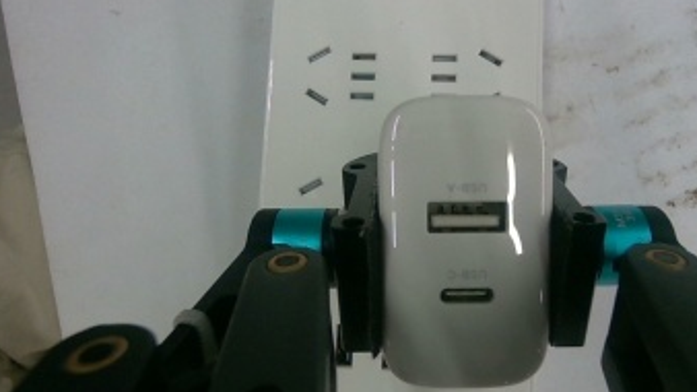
1. the white plug-in charger, width
Answer in cm.
3.3 cm
2. the depth at the white plug-in charger, in cm?
9.0 cm
3. length the white plug-in charger please
Answer in cm.
5.9 cm
